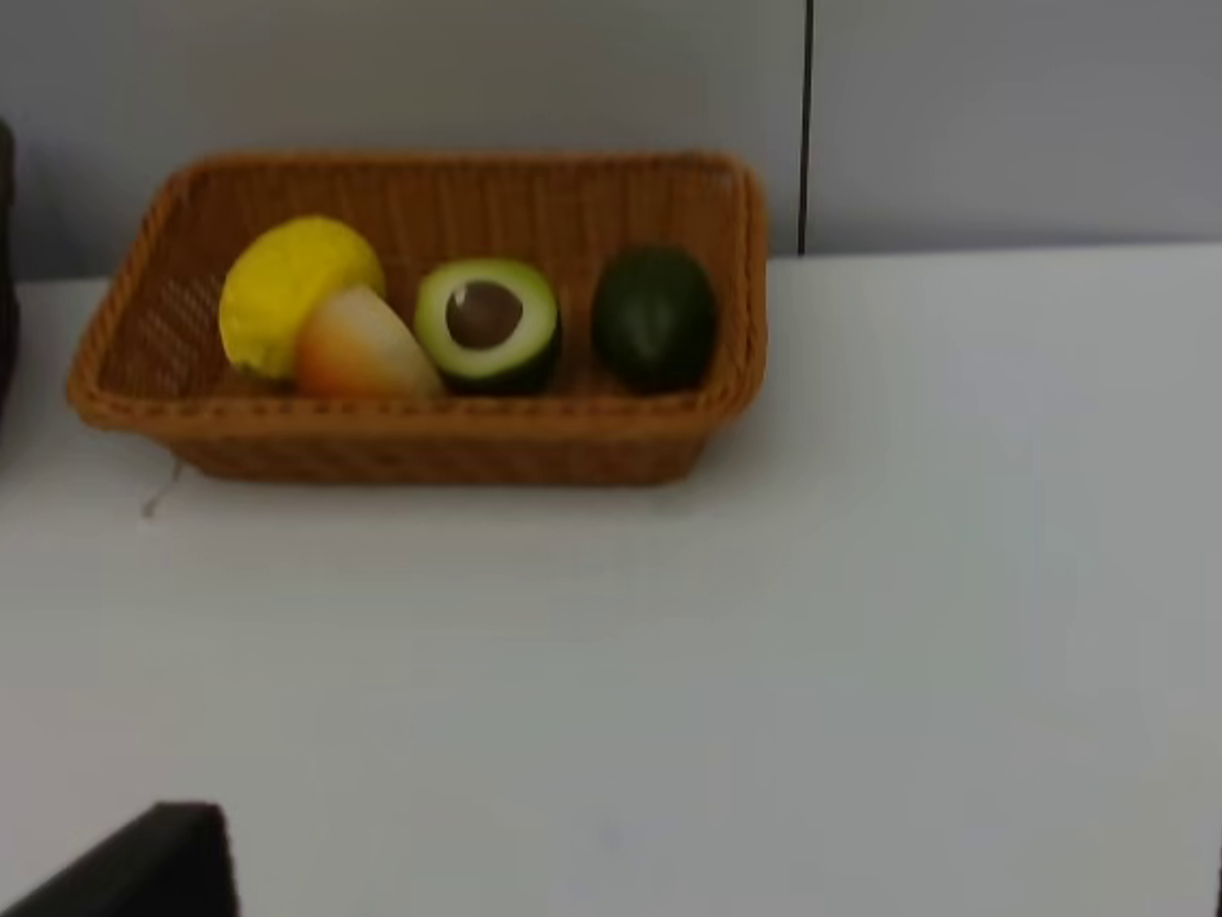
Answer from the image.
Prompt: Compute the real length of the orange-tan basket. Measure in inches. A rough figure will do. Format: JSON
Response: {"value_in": 12}

